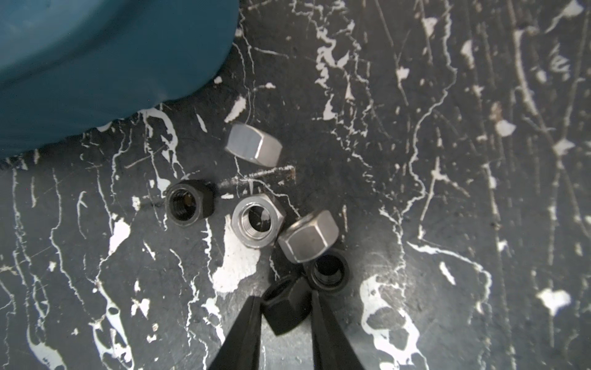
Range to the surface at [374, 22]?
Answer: 9.7 centimetres
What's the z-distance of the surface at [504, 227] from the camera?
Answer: 9.2 centimetres
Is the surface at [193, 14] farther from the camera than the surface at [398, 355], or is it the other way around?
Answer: the surface at [398, 355]
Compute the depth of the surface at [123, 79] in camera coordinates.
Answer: 7.3 centimetres
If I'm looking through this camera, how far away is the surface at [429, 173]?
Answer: 9.6 centimetres
